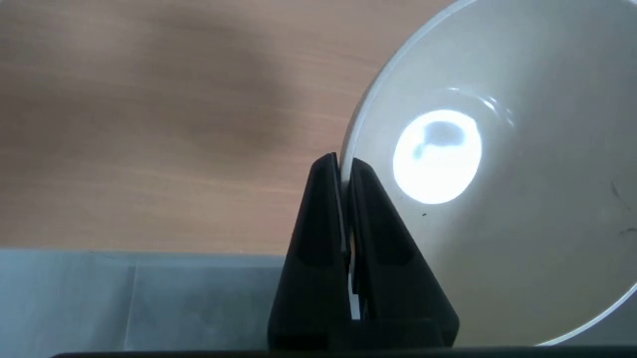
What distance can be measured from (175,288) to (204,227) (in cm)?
77.2

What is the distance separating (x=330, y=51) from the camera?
14.94 inches

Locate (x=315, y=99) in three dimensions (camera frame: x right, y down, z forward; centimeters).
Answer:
(-0.3, -9.4, 36.5)

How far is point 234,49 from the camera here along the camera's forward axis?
0.343 m

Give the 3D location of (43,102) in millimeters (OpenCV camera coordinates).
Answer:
(-238, -70, 278)

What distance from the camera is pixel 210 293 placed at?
97.9 centimetres

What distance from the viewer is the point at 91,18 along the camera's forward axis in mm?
303

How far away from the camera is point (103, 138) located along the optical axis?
0.944 feet

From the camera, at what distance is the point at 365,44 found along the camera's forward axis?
0.397 metres

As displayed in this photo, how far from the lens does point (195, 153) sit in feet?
1.029

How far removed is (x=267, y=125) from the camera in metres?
0.343

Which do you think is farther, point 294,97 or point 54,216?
point 294,97

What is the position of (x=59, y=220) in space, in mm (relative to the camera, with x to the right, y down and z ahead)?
(-211, 30, 262)

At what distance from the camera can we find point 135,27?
0.315 meters

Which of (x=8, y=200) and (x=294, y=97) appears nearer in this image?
(x=8, y=200)

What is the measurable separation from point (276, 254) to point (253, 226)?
0.035 meters

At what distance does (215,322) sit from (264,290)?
16.9 cm

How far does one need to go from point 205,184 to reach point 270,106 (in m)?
0.107

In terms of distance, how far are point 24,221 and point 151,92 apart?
0.149 m

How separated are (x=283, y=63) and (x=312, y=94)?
47 millimetres
